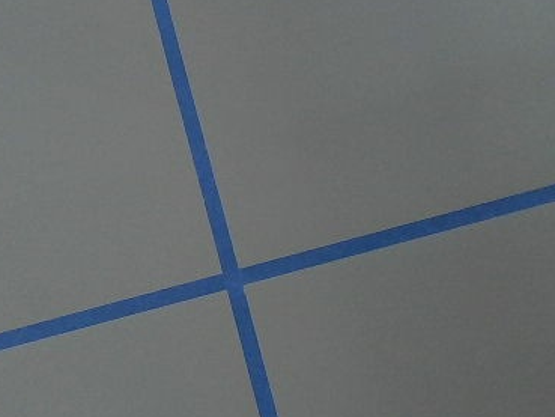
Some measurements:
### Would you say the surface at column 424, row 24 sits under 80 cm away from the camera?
yep

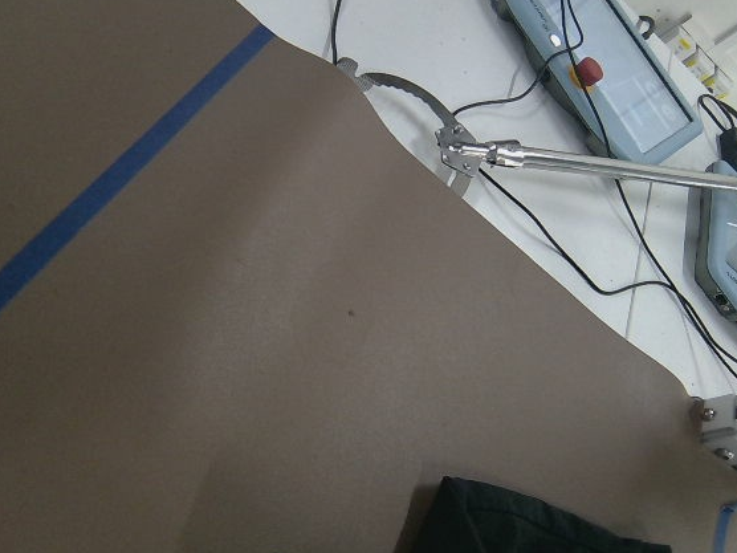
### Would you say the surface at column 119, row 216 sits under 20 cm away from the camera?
nope

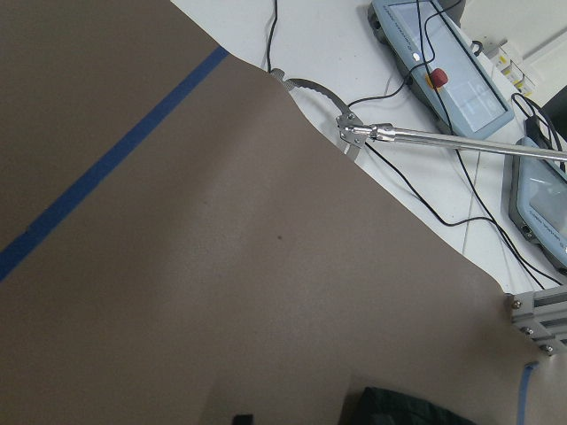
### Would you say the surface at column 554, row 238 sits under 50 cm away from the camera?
nope

